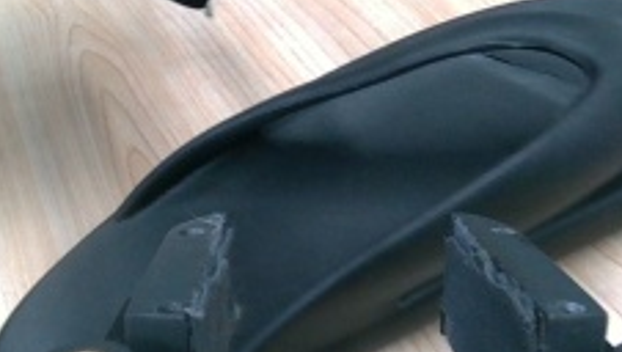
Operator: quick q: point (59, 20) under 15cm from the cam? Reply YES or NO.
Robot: NO
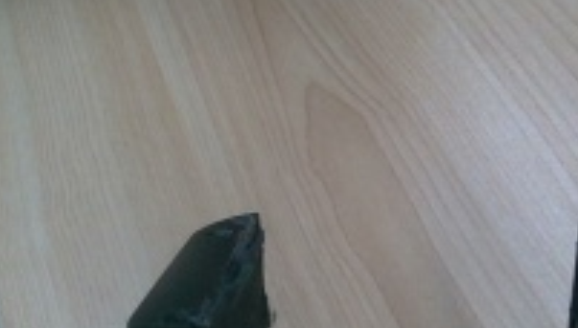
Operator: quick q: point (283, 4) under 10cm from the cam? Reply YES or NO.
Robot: NO
